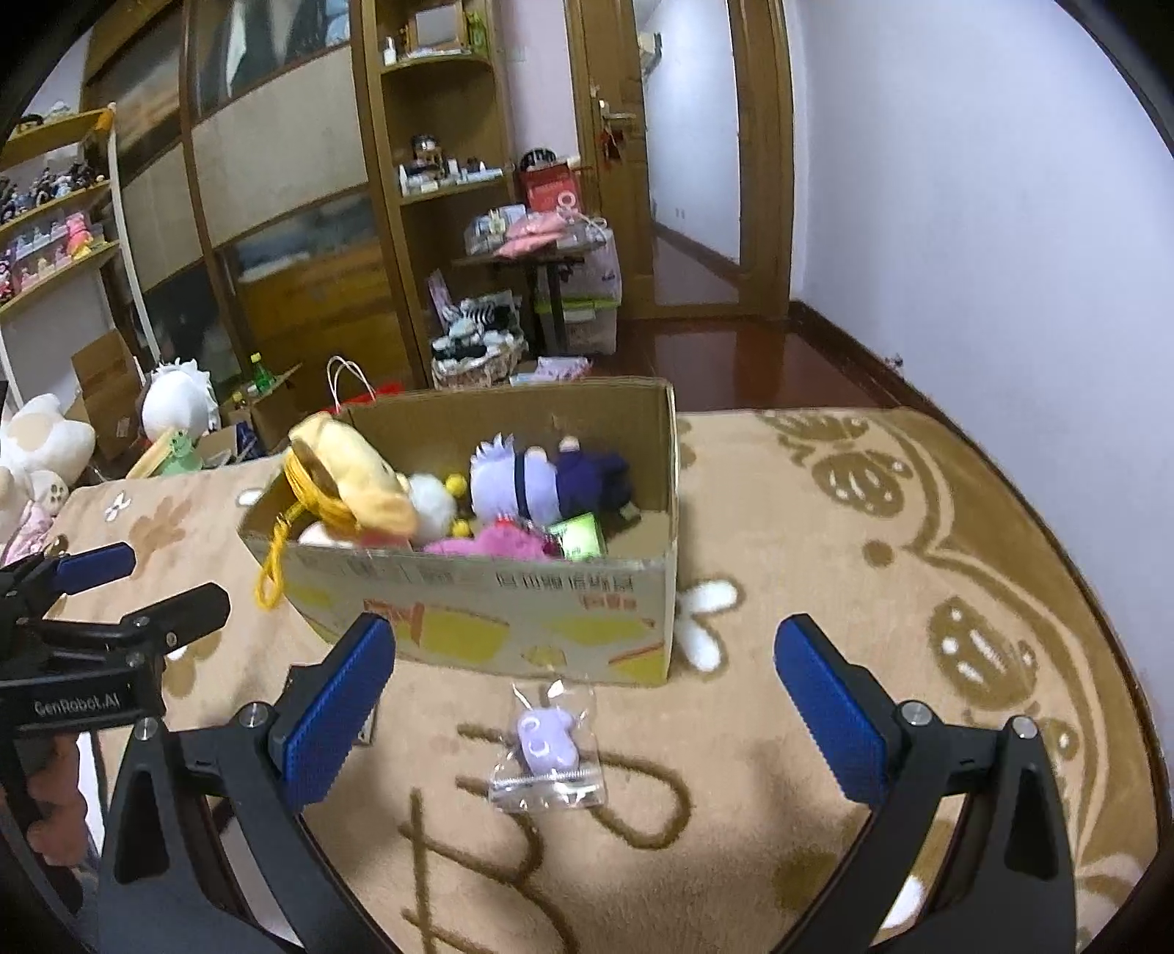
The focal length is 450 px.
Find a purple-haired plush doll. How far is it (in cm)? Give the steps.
Location: (507, 481)
Opposite edges: (470, 478), (629, 484)
Span in the image = sqrt((629 - 470)^2 + (484 - 478)^2) = 159 px
Real span: about 10.7 cm
Distance = focal length * real span / span in the image = 450 * 10.7 / 159 = 30.3 cm
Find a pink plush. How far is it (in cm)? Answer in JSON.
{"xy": [507, 541], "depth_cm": 21.9}
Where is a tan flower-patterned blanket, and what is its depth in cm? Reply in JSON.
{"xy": [866, 521], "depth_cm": 29.7}
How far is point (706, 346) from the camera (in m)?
1.710
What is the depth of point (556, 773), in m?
0.189
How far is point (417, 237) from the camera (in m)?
1.142
